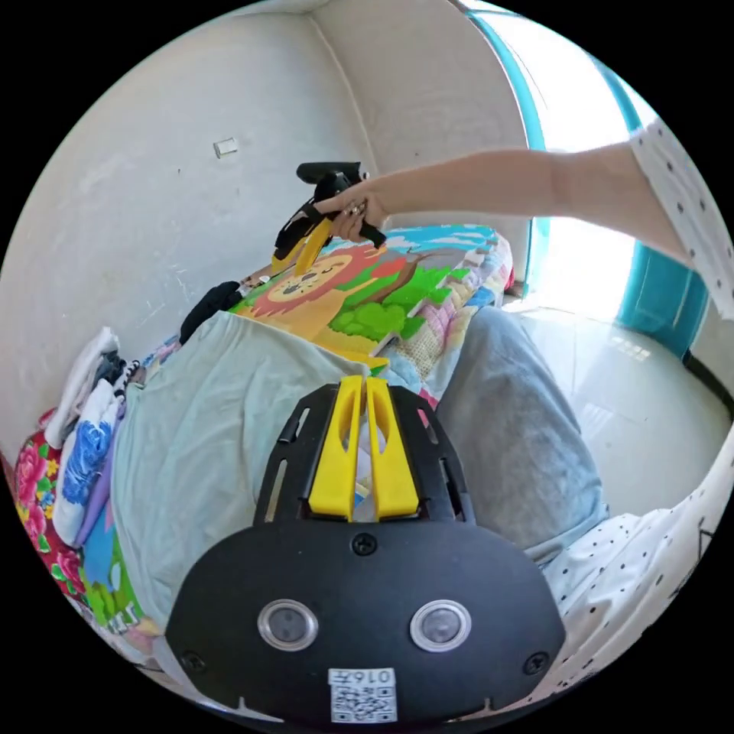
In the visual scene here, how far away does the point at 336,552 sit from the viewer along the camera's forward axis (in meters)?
0.04

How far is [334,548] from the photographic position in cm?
4.4

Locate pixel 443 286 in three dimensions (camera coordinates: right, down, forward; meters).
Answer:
(0.147, -0.173, 0.388)

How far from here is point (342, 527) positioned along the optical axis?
0.160 feet

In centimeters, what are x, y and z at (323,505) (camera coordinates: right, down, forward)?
(-1.4, 4.1, 6.0)

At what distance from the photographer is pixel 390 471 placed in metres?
0.07

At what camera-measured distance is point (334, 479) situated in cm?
6.9

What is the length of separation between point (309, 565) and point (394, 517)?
0.100 feet

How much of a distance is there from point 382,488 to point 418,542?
2.3cm

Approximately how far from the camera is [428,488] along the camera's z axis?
0.212 feet

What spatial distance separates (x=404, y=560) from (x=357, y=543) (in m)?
0.01

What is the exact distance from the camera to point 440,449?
7.7cm

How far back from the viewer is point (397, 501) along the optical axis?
0.06 m

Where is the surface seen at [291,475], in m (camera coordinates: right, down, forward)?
(-0.027, 0.035, 0.067)

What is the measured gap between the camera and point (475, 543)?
1.69 inches
